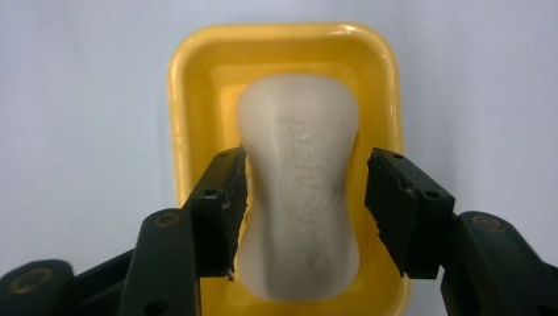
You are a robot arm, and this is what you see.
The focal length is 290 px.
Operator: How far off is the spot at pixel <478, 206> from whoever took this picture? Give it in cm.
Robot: About 16.2 cm
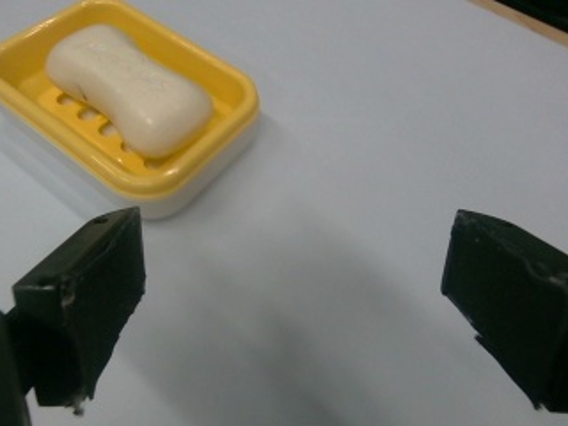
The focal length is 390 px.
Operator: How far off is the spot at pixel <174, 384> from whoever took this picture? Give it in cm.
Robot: About 16.0 cm
